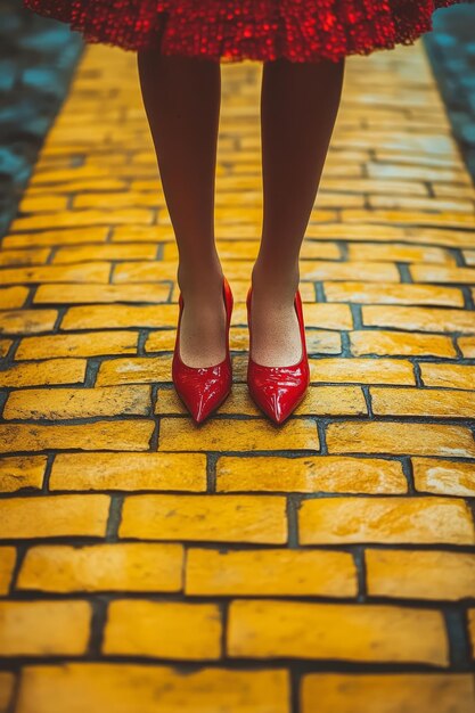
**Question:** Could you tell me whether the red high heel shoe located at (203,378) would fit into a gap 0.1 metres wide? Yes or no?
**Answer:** yes

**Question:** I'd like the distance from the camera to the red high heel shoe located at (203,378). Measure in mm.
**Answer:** 1185 millimetres

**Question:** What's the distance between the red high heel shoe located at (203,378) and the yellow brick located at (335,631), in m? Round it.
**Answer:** 0.35 metres

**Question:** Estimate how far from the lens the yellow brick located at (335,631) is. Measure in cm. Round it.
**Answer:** 99 centimetres

